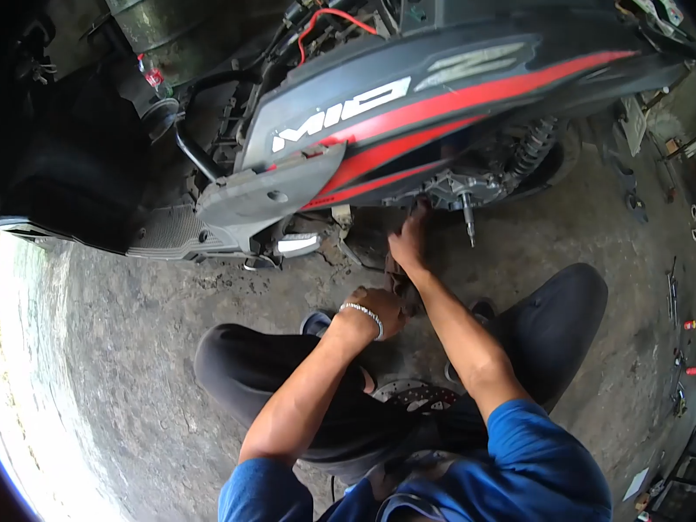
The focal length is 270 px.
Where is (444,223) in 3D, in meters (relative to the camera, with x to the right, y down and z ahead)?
(0.299, -0.118, 0.788)

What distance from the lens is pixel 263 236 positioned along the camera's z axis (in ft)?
1.527

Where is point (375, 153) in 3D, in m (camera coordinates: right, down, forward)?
(0.021, -0.084, 0.199)

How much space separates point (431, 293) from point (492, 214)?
50.2 cm

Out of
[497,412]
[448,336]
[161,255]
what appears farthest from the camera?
[161,255]

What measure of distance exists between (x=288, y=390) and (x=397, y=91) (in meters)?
0.329

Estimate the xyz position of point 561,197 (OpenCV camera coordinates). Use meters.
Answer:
(0.817, -0.252, 0.768)

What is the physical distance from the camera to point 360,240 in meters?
0.778

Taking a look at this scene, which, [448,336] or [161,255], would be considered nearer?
[448,336]

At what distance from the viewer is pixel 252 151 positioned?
0.728 ft

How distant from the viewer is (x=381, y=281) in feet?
2.476

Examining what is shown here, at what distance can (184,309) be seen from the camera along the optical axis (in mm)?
729

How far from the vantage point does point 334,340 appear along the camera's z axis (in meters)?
0.310

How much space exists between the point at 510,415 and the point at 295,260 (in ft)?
2.181

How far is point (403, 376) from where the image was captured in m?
0.711

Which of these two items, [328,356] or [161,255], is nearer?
[328,356]

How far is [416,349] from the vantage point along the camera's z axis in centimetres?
71.5

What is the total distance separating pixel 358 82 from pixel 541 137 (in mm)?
319

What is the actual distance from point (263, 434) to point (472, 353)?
0.305 metres

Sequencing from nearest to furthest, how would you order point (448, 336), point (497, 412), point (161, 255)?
1. point (497, 412)
2. point (448, 336)
3. point (161, 255)

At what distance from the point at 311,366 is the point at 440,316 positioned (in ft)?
0.729

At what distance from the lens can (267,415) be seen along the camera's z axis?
288 mm
